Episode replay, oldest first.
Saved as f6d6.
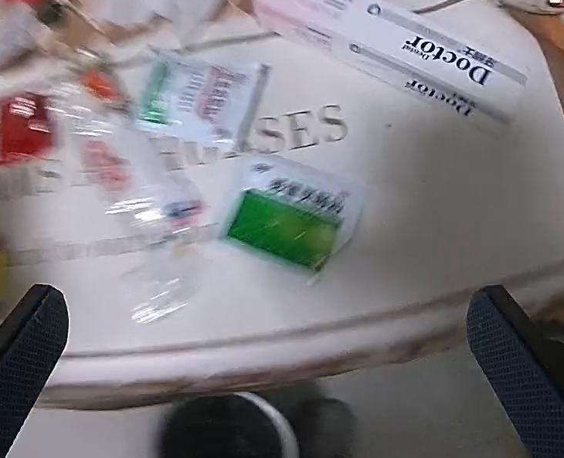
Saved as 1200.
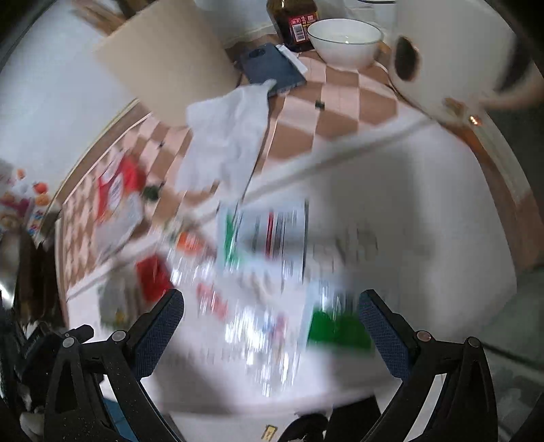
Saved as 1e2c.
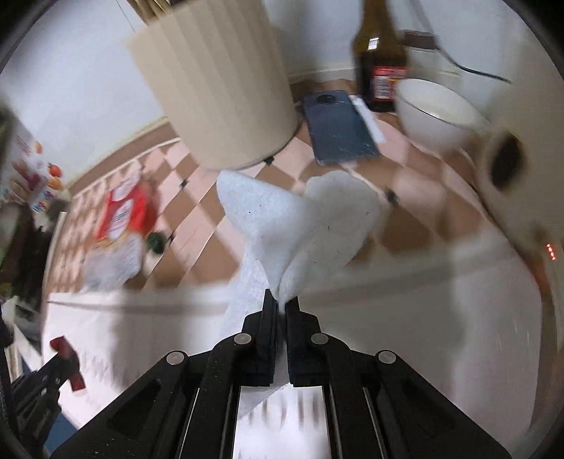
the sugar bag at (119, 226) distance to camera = 26 centimeters
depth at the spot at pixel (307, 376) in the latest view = 6 centimeters
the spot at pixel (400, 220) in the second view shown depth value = 17 centimeters
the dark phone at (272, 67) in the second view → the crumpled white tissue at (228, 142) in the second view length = 15 centimeters
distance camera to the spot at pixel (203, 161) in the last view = 24 centimeters
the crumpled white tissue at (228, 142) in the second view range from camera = 24 centimeters
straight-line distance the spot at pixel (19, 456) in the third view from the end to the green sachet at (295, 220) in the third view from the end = 116 centimeters
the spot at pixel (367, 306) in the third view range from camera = 15 centimeters
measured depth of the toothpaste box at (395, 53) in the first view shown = 32 centimeters
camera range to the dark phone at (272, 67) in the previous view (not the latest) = 25 centimeters
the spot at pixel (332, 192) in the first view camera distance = 31 centimeters
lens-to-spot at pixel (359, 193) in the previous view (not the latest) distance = 19 centimeters
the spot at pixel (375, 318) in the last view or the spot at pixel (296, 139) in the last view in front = the spot at pixel (375, 318) in the last view
